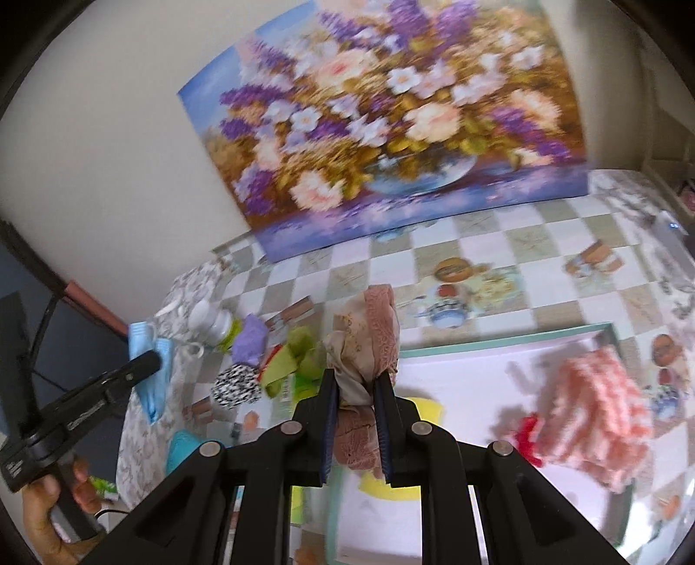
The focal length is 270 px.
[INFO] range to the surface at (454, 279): 313 mm.
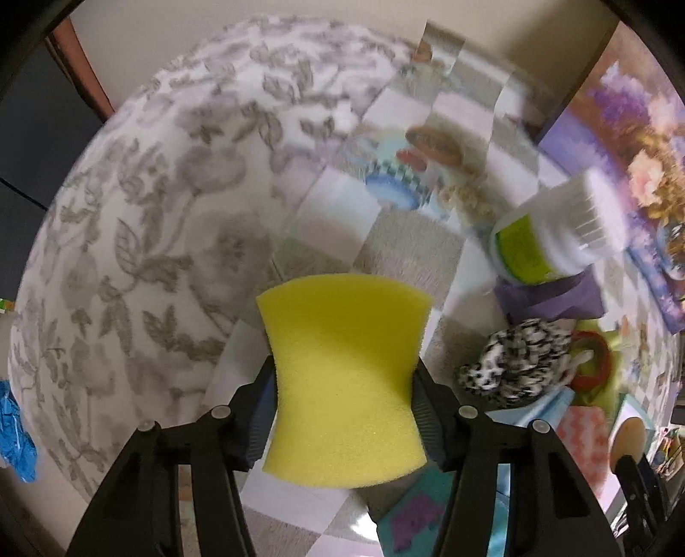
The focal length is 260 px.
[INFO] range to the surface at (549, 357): 124 mm.
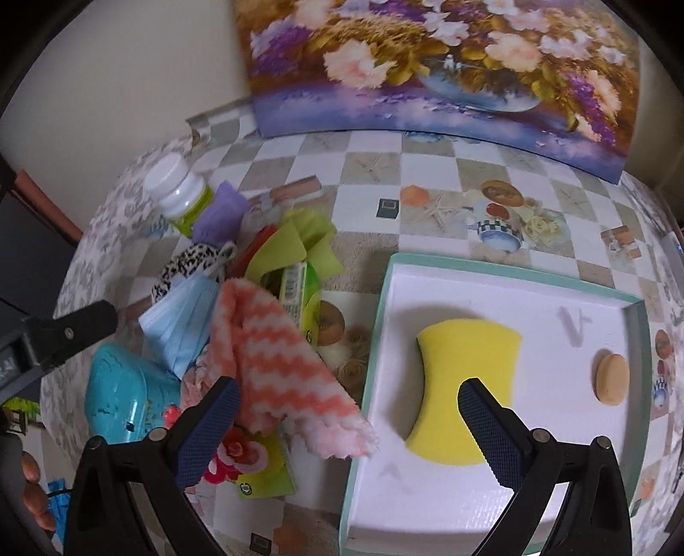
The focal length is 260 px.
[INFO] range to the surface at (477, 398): 84 mm.
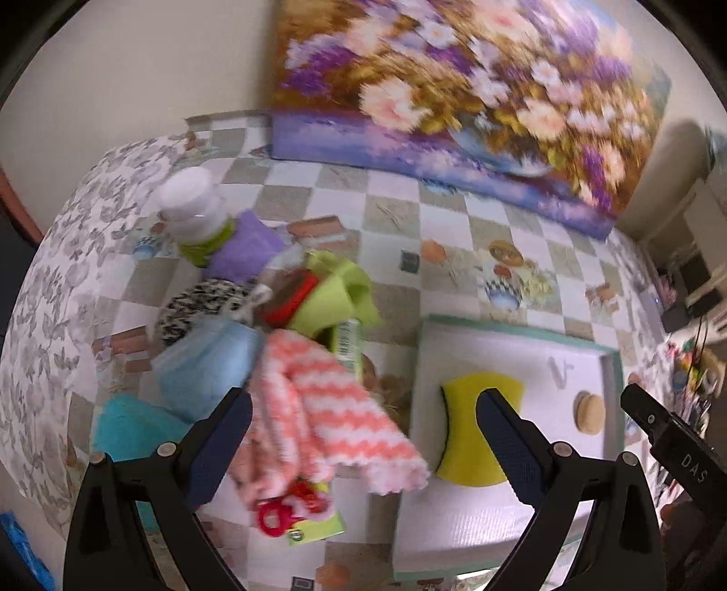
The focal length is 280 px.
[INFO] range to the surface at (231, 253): 220 mm.
